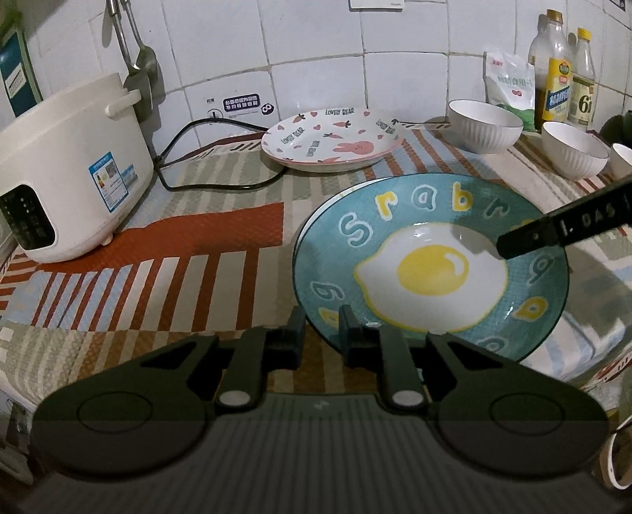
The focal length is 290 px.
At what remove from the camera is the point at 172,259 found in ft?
0.936

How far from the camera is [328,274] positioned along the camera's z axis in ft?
0.668

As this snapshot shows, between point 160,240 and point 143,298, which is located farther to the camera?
point 160,240

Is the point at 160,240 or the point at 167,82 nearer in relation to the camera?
the point at 160,240

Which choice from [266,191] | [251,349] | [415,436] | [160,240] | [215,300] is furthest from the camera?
[266,191]

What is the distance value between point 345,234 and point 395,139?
0.734ft

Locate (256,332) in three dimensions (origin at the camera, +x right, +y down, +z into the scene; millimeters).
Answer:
(-21, 30, 95)

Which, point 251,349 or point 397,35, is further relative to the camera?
point 397,35

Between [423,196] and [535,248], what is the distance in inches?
4.41

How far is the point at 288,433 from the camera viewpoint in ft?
0.163

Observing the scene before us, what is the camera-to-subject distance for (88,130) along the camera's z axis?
250 mm

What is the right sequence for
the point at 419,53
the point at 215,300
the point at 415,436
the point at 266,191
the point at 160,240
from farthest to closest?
the point at 419,53 > the point at 266,191 > the point at 160,240 > the point at 215,300 > the point at 415,436

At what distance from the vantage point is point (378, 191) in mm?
245

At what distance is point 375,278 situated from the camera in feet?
0.697

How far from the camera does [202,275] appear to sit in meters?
0.264

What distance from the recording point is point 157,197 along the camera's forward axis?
389 mm

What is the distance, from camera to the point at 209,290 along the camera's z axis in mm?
250

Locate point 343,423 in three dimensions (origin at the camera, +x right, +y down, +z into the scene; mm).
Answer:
(5, 37, 53)

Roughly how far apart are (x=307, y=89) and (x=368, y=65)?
0.357ft

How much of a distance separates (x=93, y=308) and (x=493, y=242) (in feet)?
1.310

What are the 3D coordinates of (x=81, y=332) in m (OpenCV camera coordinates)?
(-0.247, 0.092, 0.223)

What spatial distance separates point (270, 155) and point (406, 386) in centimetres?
35.3

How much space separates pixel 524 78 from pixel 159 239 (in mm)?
648
